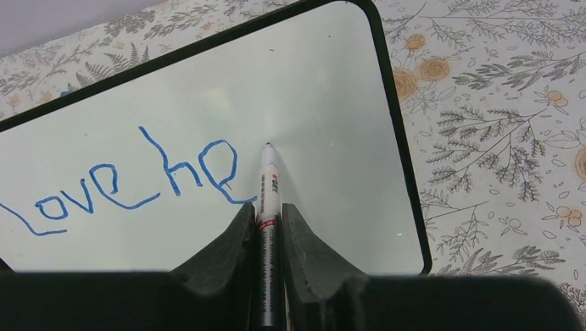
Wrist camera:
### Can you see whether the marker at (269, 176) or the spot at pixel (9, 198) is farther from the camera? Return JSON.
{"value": "spot at pixel (9, 198)"}

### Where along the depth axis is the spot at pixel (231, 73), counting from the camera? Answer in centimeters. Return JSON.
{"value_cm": 18.5}

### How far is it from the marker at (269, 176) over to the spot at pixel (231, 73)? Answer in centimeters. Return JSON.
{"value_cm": 5.7}

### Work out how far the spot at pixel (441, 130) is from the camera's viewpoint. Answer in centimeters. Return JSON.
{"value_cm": 34.8}

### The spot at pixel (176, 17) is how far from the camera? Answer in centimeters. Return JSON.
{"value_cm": 48.8}

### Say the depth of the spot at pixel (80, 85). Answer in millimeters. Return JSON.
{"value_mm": 479}

